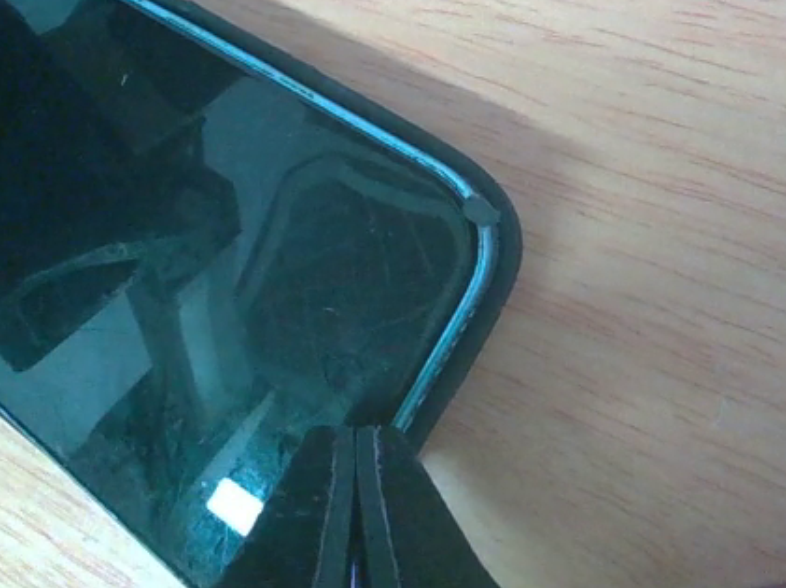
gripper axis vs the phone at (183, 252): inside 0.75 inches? nope
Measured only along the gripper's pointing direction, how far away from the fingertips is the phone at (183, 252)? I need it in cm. Still 2.7 centimetres.
